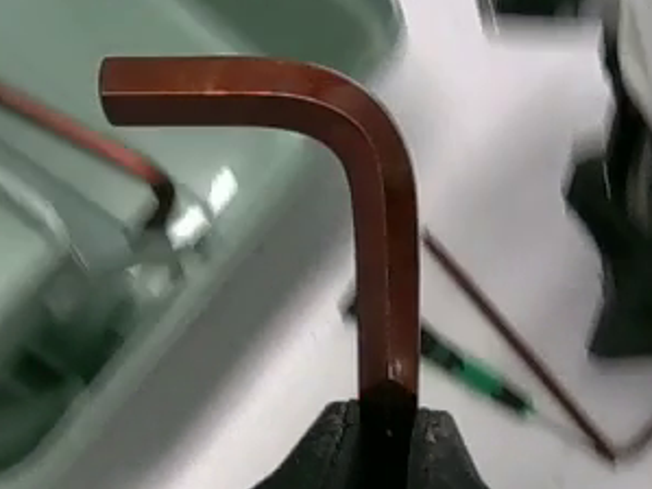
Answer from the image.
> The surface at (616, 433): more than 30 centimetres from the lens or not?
yes
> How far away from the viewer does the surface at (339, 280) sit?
The range from the camera to the surface at (339, 280) is 39.1 centimetres.
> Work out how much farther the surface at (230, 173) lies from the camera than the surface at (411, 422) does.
The camera's distance to the surface at (230, 173) is greater than its distance to the surface at (411, 422) by 26.2 centimetres.
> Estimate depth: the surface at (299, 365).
Seen from the camera, the surface at (299, 365) lies at a depth of 38.1 centimetres.
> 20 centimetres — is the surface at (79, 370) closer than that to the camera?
no
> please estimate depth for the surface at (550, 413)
The surface at (550, 413) has a depth from the camera of 38.5 centimetres.
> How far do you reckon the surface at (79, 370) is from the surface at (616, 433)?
The distance of the surface at (79, 370) from the surface at (616, 433) is about 24.2 centimetres.
